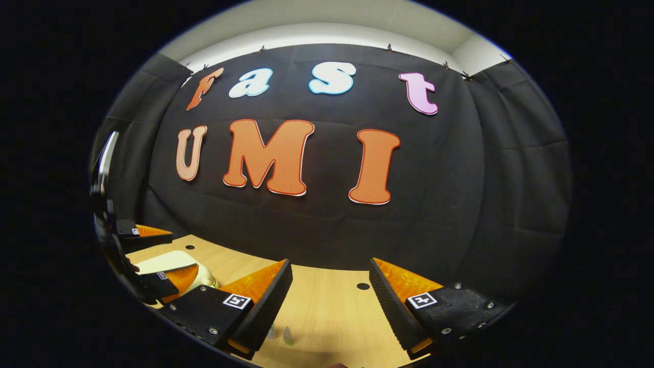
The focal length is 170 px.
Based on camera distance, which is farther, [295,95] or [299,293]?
[295,95]

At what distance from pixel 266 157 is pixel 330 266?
570mm

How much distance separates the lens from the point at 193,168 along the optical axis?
572mm

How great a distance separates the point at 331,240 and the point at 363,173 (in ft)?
1.046

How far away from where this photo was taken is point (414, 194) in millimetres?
567

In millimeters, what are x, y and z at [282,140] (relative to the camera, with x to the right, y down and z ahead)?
(-169, -193, 554)

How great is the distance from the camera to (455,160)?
1.746 ft

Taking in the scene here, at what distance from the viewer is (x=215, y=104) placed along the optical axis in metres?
0.557

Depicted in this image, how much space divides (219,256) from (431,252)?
0.978 m

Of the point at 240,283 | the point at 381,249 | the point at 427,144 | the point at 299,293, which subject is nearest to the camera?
the point at 240,283

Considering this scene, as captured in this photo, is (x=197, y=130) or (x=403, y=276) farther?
(x=197, y=130)

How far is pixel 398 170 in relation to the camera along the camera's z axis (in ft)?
1.823

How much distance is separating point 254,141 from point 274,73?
395 mm

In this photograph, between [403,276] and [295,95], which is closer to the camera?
[403,276]

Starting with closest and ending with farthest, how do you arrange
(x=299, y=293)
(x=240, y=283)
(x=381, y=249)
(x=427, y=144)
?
(x=240, y=283) < (x=299, y=293) < (x=427, y=144) < (x=381, y=249)

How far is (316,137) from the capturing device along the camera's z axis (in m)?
0.551

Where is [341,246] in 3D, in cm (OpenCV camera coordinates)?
(4.6, 26.2, 61.8)

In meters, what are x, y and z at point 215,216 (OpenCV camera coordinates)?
(-0.517, 0.147, 0.611)

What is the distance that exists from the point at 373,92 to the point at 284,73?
402mm

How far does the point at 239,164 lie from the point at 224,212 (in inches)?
10.01

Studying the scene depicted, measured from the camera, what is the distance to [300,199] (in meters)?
0.584

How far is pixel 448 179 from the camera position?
0.547m

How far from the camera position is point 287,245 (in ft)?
2.060
